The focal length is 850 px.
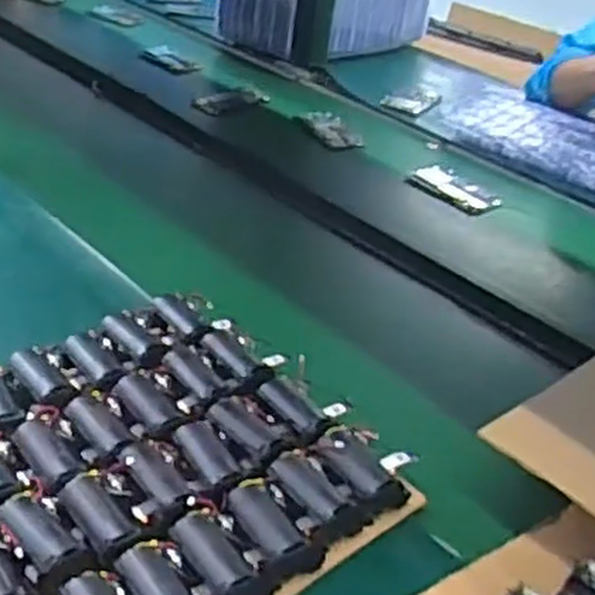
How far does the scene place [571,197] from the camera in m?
1.26

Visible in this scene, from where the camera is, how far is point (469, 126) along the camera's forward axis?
1335mm

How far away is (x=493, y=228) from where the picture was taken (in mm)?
1181

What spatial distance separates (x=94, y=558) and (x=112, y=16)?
1.44 meters

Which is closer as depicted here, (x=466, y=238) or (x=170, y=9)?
(x=466, y=238)

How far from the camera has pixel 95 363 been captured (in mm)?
704

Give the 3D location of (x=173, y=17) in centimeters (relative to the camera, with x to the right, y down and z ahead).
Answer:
(-26.2, -58.5, 175.8)

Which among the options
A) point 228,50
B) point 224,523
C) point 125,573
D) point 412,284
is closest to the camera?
point 125,573

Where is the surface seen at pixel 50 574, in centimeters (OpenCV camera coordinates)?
(-16.1, 18.1, 53.4)

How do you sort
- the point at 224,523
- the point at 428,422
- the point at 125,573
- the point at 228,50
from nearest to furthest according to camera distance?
the point at 125,573 → the point at 224,523 → the point at 428,422 → the point at 228,50

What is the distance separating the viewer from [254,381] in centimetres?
71.4

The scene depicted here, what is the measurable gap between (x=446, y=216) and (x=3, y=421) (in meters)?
0.75

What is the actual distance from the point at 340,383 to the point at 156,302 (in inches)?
7.29

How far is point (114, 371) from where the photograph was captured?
0.70 metres

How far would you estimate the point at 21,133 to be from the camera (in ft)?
3.88

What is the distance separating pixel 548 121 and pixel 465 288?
1.731ft

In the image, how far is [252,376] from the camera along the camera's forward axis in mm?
718

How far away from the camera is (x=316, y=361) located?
0.81m

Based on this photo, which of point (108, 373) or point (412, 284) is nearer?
point (108, 373)

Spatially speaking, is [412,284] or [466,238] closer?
[412,284]

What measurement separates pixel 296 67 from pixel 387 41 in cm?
22.2

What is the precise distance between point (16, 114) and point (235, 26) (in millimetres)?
518

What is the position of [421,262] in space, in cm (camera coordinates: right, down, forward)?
(14.2, -4.1, 104.2)
